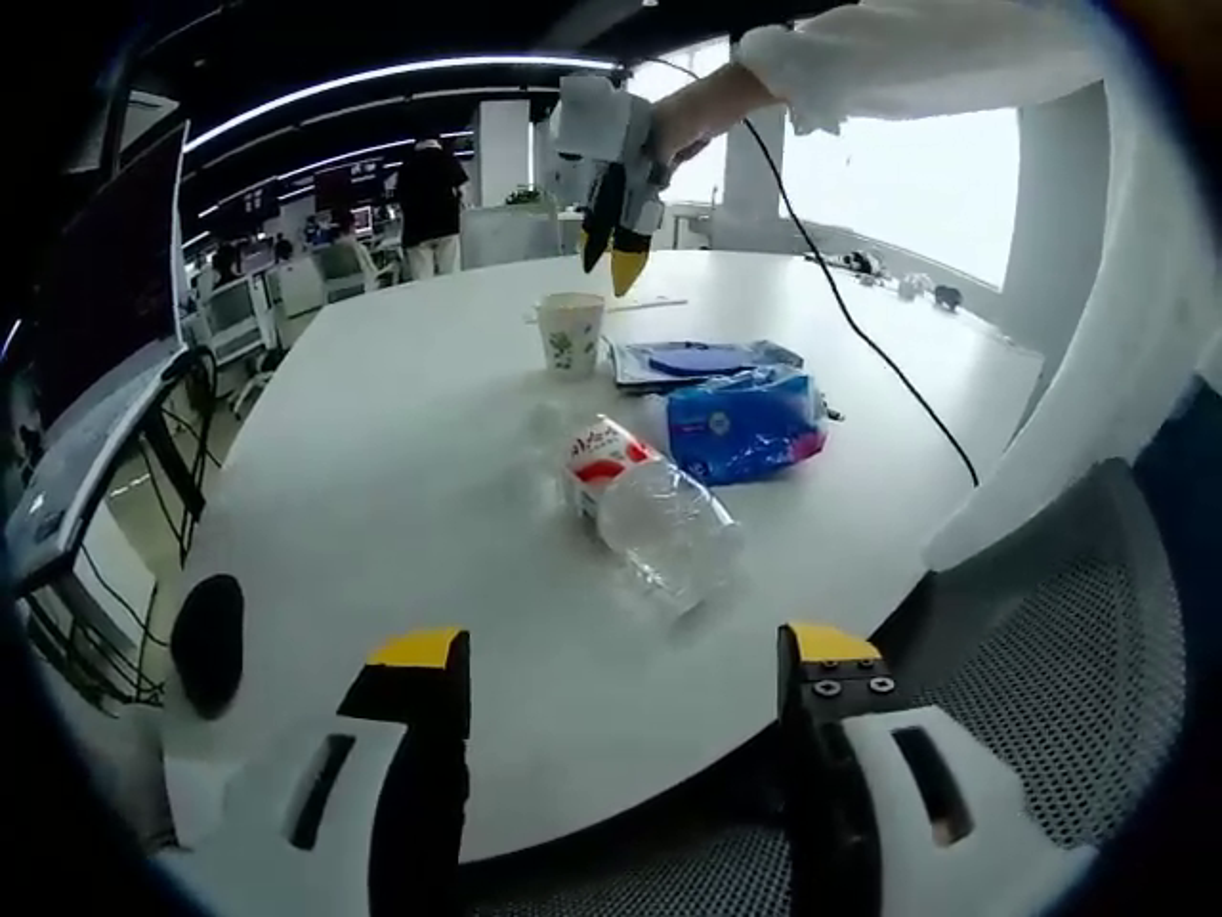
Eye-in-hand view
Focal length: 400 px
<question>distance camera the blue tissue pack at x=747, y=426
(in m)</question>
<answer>0.309 meters</answer>
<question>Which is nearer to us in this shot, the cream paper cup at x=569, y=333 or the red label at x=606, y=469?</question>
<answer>The red label</answer>
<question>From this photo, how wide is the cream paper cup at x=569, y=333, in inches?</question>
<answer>2.4 inches</answer>
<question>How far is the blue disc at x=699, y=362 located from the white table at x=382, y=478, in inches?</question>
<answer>13.3 inches</answer>
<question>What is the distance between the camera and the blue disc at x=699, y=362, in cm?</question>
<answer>43.1 centimeters</answer>
